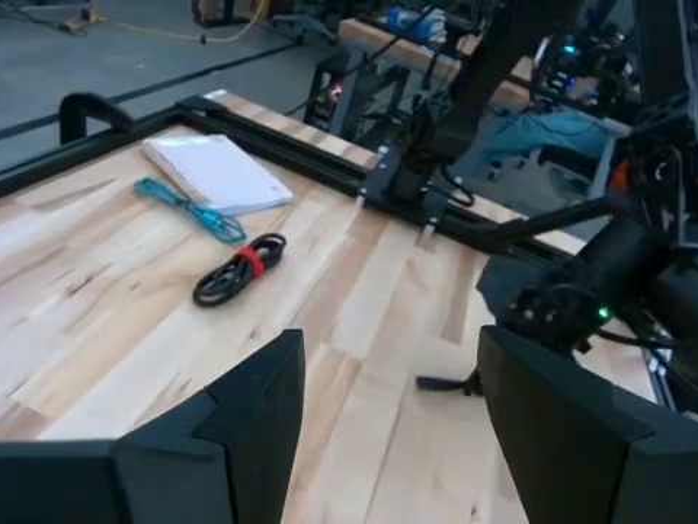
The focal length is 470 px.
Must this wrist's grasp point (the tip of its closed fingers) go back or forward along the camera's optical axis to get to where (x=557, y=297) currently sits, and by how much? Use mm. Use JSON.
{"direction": "forward", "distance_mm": 240}

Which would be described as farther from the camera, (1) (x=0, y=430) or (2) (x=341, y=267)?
(2) (x=341, y=267)

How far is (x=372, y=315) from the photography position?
505 millimetres

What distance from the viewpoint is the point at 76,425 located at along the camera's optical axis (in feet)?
1.053

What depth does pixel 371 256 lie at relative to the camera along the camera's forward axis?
23.33 inches

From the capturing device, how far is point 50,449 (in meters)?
0.035

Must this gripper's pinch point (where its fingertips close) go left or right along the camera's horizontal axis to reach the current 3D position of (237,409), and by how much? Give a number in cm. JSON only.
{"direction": "left", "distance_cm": 2.6}

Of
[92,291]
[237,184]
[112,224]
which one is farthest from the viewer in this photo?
[237,184]

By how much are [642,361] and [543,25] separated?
1.371 ft

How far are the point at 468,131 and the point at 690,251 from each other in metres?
0.338

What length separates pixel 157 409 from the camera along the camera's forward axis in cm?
34.8

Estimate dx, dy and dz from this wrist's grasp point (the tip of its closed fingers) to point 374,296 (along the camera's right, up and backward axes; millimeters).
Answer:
(19, -18, -422)

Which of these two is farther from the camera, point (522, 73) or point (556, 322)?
point (522, 73)

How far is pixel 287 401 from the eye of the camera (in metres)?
0.084

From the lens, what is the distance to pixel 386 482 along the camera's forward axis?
35.6cm

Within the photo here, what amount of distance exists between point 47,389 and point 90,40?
3.633m

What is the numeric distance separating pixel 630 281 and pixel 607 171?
84.82 inches

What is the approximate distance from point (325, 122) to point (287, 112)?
0.681 metres

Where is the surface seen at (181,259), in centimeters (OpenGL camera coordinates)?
(-17.4, 0.2, -48.7)

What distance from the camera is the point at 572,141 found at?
2.274m

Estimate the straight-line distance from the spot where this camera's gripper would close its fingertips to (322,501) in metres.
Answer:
0.267

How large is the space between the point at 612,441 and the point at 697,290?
0.311 meters

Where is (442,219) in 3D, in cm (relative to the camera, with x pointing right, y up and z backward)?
(13.7, 6.3, -69.3)

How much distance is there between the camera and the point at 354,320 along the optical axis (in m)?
0.490

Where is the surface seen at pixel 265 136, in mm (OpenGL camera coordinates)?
(-134, 201, -753)

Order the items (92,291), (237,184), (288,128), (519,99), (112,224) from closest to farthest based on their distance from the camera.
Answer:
1. (92,291)
2. (112,224)
3. (237,184)
4. (288,128)
5. (519,99)

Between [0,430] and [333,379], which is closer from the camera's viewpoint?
[0,430]
